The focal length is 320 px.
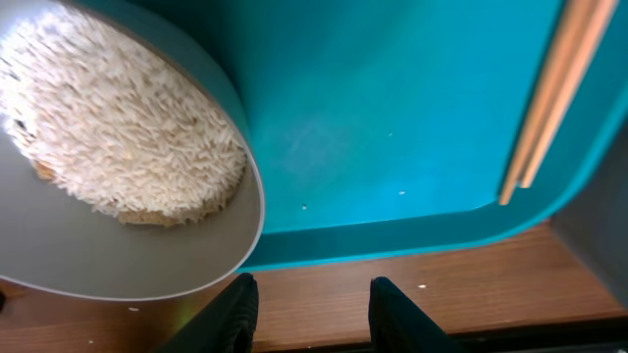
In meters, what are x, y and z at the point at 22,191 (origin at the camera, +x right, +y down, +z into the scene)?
(-0.124, 0.006, 0.133)

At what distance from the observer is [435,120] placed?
0.14 m

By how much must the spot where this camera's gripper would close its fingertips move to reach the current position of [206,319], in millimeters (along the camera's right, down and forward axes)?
(-21, -4, -30)

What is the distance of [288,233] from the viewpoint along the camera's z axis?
18.2cm

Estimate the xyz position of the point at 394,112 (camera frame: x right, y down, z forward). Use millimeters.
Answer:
(34, -28, 137)

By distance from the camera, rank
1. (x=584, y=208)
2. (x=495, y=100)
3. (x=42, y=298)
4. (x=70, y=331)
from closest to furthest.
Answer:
(x=495, y=100)
(x=584, y=208)
(x=42, y=298)
(x=70, y=331)

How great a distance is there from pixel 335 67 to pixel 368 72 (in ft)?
0.04

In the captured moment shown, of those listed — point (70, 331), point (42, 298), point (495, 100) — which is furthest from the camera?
point (70, 331)

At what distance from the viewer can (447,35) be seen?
0.12 meters

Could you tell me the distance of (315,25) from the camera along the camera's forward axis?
114mm

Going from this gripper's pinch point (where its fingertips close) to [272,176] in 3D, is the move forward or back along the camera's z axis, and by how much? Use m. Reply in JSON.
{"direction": "forward", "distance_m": 0.061}

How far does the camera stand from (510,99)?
134 mm

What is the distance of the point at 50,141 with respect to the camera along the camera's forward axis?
129 millimetres

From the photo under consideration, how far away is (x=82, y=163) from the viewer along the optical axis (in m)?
0.13

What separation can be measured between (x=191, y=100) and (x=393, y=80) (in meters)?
0.08

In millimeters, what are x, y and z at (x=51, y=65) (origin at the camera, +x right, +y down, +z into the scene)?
(-93, -40, 111)

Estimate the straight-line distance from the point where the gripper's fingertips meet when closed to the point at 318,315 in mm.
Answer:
165

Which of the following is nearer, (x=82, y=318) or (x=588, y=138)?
(x=588, y=138)

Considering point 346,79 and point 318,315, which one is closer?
point 346,79

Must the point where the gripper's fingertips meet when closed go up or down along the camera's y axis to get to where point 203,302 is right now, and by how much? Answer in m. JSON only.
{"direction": "down", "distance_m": 0.056}

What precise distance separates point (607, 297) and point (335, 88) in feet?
0.92

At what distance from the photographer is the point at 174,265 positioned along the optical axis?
14.6 centimetres

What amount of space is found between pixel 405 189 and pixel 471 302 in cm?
13.8

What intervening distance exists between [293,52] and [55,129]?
10.0 centimetres

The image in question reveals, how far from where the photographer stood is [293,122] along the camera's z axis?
5.43 inches

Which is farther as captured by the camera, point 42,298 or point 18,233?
point 42,298

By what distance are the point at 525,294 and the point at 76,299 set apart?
0.33 metres
